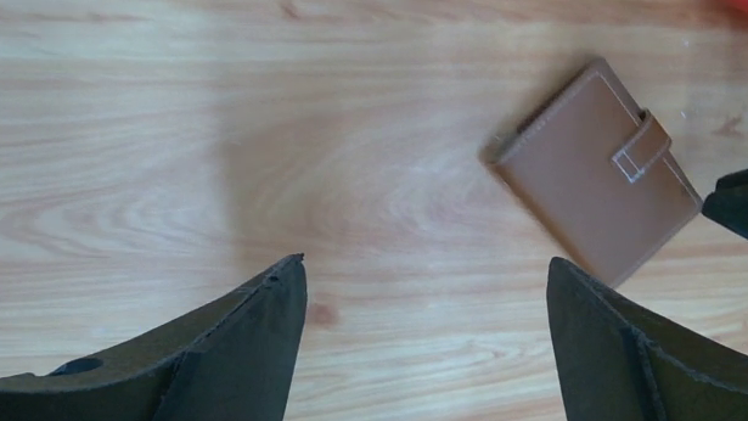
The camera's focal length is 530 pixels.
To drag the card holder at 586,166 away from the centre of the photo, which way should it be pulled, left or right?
right
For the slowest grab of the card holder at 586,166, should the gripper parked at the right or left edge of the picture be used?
left
